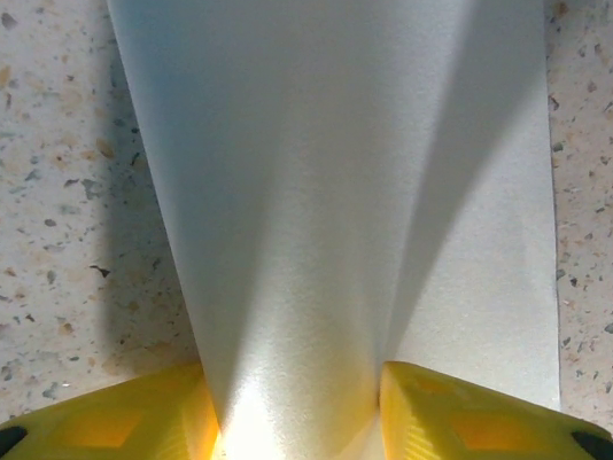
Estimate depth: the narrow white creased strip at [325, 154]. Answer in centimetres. 8.7 cm
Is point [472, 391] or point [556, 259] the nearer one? point [472, 391]
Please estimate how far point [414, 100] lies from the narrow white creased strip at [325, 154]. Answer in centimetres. 2.2 cm
